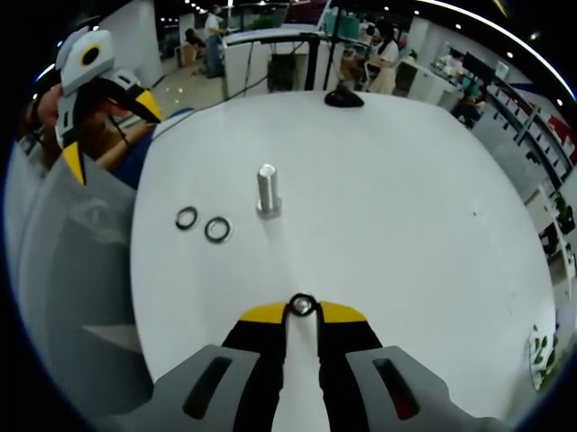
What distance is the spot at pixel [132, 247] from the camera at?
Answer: Its depth is about 0.193 m.
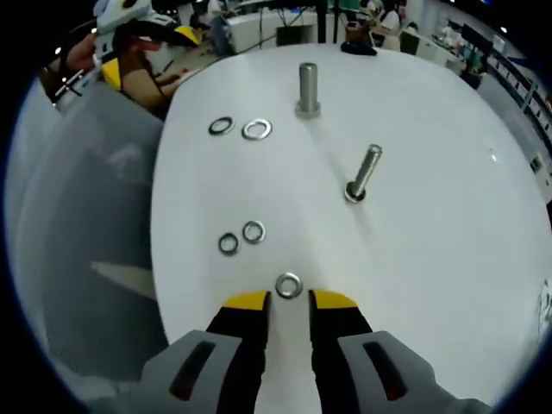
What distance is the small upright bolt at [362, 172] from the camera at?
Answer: Its depth is about 0.118 m.
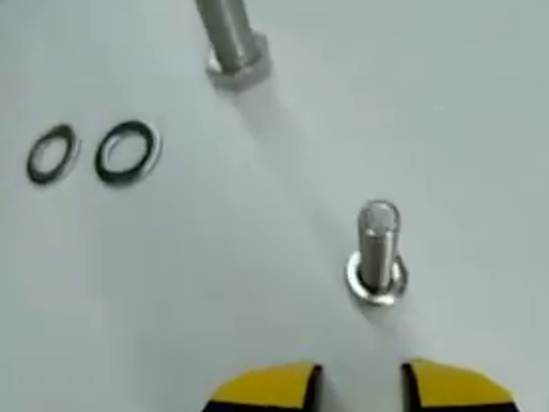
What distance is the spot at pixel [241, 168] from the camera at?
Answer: Its depth is about 0.174 m.
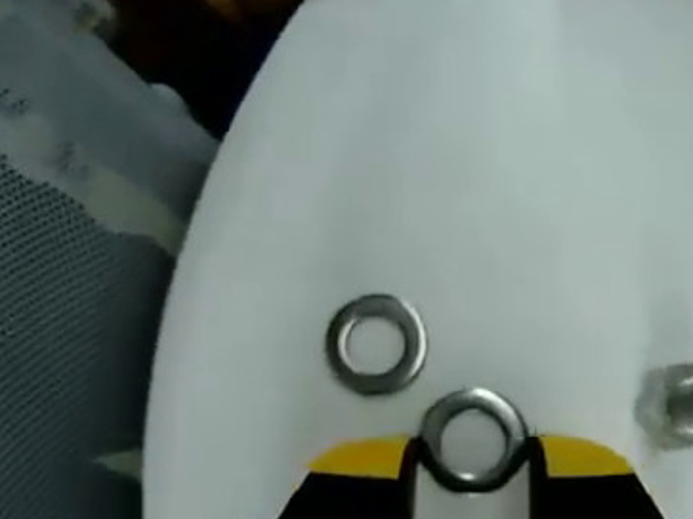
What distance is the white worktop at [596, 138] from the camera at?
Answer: Its depth is about 0.148 m.
